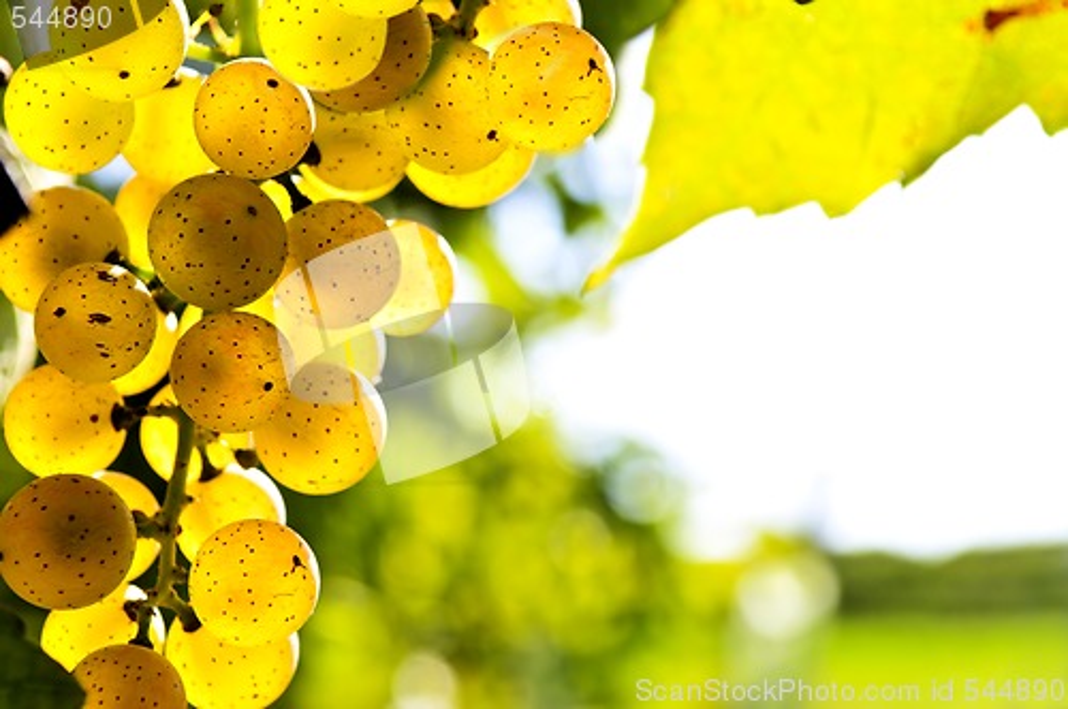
(1) How far away does the green grape at x=216, y=242 sit from the point where this was shot? (Unit: m)
Solution: 0.244 meters
